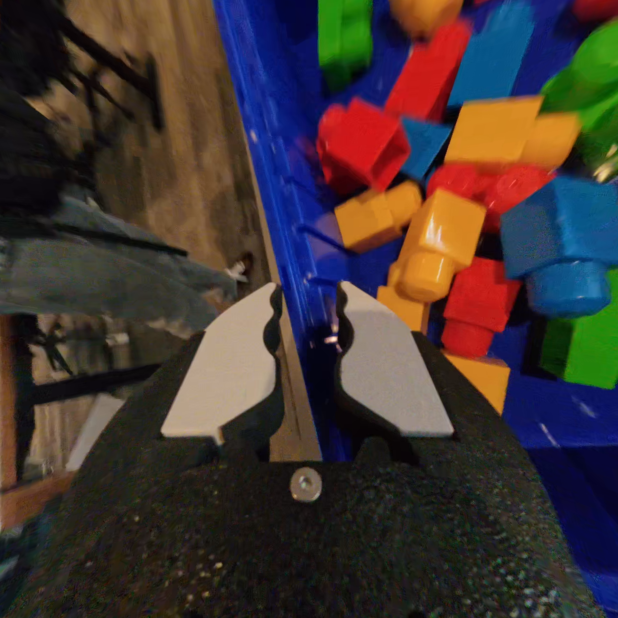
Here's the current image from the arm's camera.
- depth at the blue block at (565, 240) (meters): 0.11
- sensor-to-yellow block at (435, 240) distance (meters): 0.14
- more remote of the red block at (362, 147) and point (145, 169): point (145, 169)
